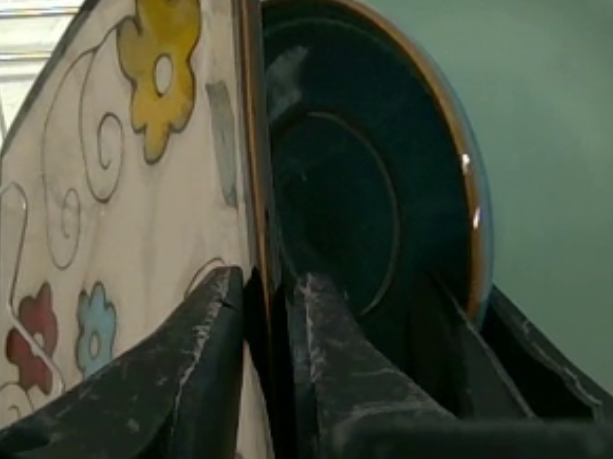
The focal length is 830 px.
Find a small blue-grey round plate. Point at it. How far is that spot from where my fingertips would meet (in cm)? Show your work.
Where the fingertips would meet: at (269, 289), depth ≈ 14.9 cm
Small blue-grey round plate: at (379, 172), depth ≈ 23.9 cm
Ahead = object depth − fingertip depth = 23.9 − 14.9 = 9.0 cm
Right of the fingertips ≈ 2.8 cm
Down from the fingertips ≈ -2.4 cm
Total distance = √(ahead² + right² + down²) = √(9.0² + 2.8² + (-2.4)²) = 9.7 cm
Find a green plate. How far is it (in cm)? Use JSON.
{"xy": [576, 92], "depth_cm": 28.8}
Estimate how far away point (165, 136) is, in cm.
18.2
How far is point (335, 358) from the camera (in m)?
0.100
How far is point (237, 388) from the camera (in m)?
0.138
